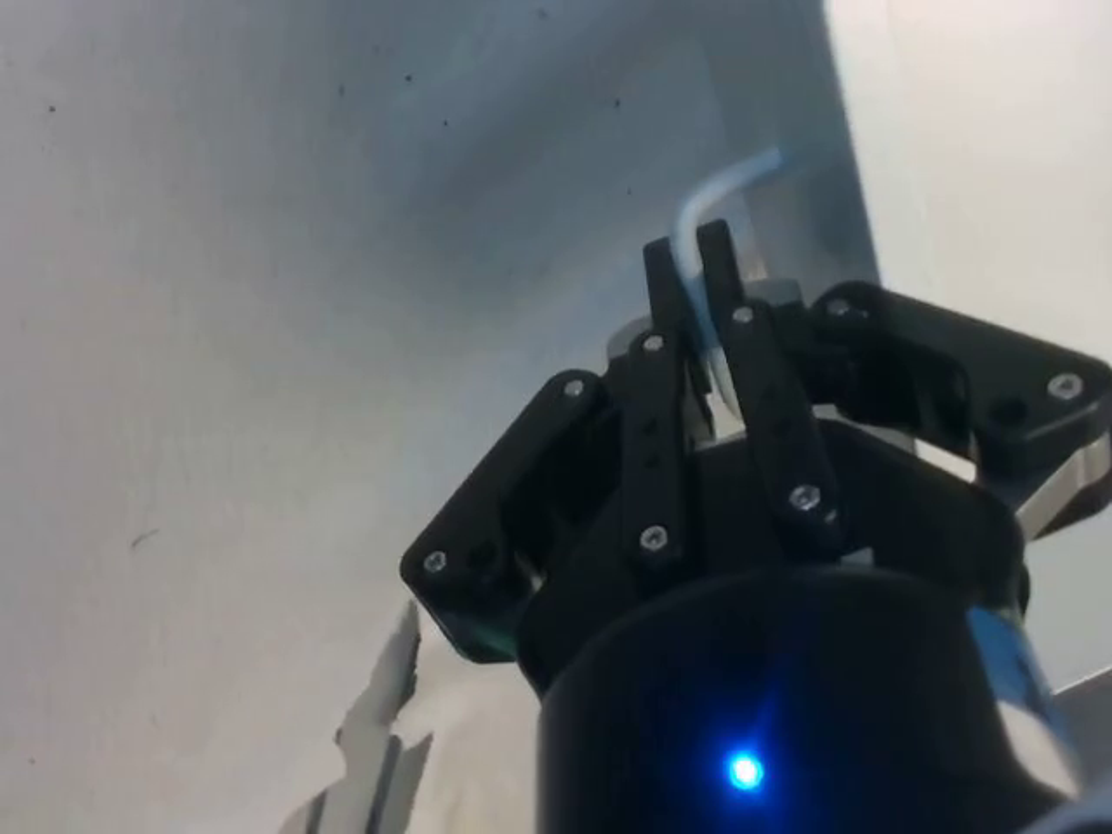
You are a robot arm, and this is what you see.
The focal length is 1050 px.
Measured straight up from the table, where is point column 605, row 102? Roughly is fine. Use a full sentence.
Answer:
Point column 605, row 102 is 0 in above the table.
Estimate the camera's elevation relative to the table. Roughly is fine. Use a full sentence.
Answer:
The camera is 19 in above the table.
